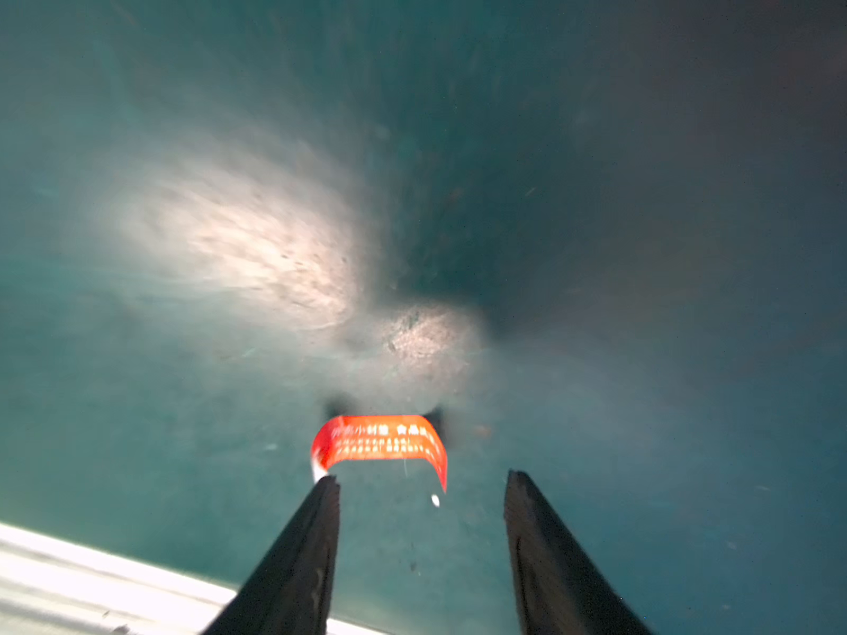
Which way, and how far, should the hand shift sideways to be centered on the red label? Use cm.
Answer: 1.5 cm left
if the hand moves 6 cm straight ahead, does it still fall short of the red label
Answer: No
